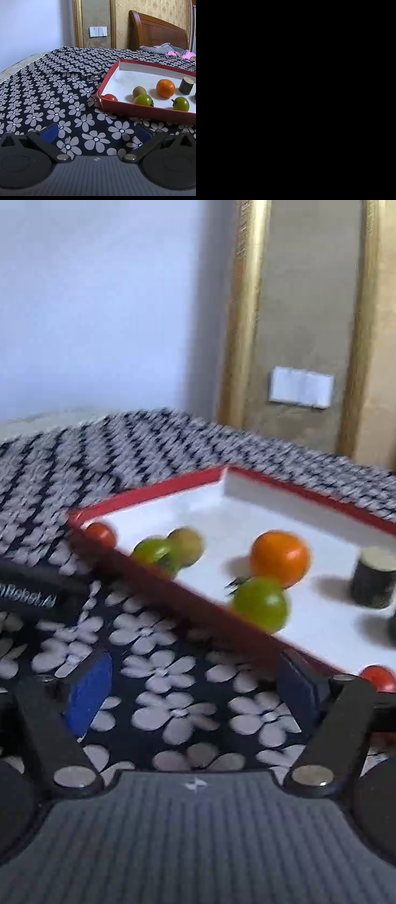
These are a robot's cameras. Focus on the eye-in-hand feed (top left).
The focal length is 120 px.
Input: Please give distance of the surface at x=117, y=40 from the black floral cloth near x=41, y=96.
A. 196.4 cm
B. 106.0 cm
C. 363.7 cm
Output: B
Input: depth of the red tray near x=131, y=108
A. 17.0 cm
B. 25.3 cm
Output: A
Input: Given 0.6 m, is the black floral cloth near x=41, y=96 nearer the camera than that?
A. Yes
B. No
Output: A
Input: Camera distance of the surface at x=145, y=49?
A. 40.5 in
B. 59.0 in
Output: A
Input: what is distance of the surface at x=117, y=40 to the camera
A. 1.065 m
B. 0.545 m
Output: A
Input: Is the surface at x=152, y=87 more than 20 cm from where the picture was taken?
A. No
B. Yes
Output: B
